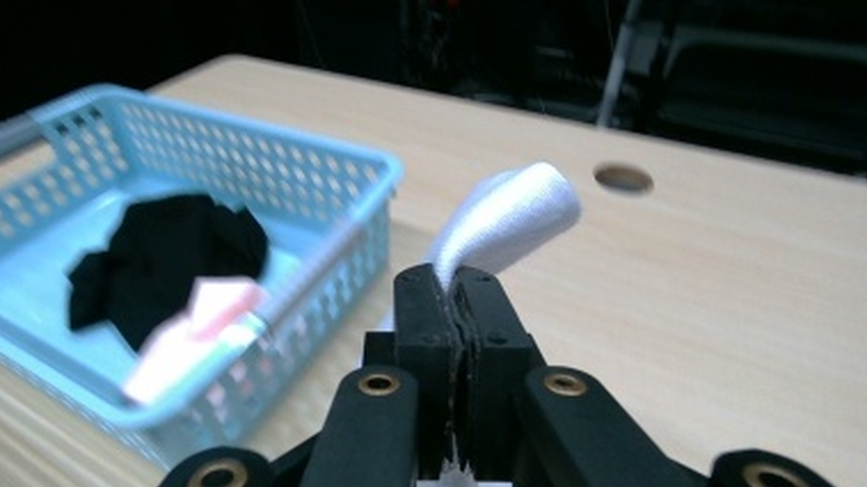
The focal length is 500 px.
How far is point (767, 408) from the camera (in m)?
0.27
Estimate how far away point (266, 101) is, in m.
0.57
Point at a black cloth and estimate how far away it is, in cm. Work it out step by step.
Location: (184, 238)
Edge pixels: (69, 316), (245, 209)
Apparent size = √((245 - 69)² + (316 - 209)²) = 206 px
Physical size ≈ 13.5 cm
Distance = focal length · physical size / apparent size = 500 · 13.5 / 206 = 32.8 cm
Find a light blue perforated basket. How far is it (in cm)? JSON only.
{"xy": [140, 147], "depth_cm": 43.2}
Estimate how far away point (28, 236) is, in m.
0.39
